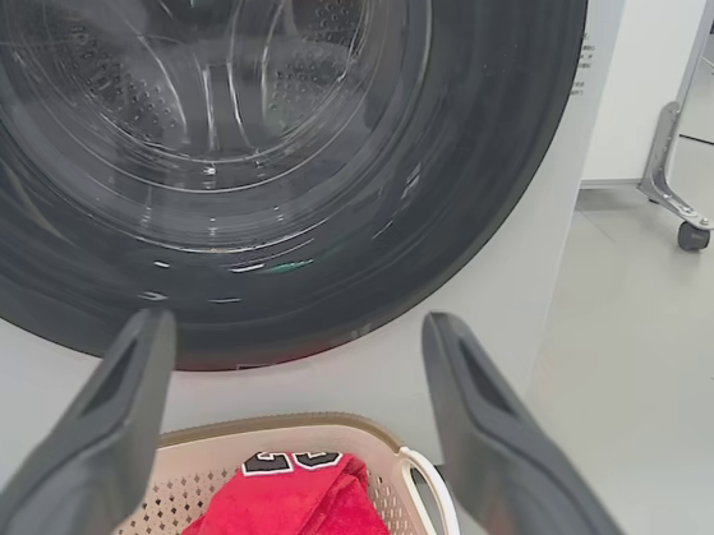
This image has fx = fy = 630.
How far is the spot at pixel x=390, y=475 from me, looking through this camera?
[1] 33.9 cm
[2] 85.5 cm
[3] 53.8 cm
[3] 53.8 cm
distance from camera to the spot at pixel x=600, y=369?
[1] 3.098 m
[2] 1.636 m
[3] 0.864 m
[3] 0.864 m
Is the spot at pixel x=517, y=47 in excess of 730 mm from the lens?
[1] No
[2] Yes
[1] No
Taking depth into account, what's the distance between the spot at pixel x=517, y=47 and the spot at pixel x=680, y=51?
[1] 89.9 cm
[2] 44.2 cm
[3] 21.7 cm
[1] 89.9 cm
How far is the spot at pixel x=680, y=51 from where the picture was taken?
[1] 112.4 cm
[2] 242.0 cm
[1] 112.4 cm
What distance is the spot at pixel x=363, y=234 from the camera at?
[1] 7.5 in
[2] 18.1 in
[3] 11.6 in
[2] 18.1 in
